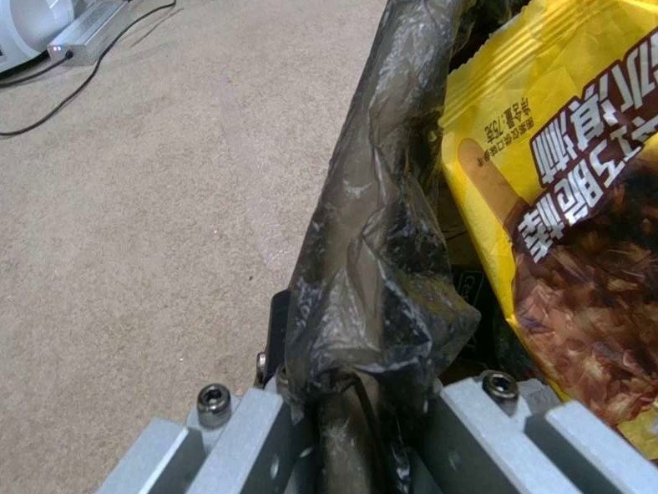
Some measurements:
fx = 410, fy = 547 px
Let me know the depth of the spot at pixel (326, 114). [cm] 88.0
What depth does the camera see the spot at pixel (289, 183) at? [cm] 76.1
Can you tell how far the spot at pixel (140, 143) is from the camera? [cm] 86.0
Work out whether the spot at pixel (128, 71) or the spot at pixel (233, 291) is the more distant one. spot at pixel (128, 71)
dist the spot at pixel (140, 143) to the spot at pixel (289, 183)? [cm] 36.0
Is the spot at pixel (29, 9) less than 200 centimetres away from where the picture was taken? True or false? true
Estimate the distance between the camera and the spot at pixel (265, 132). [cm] 85.9
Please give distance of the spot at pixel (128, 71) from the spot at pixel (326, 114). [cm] 56.8
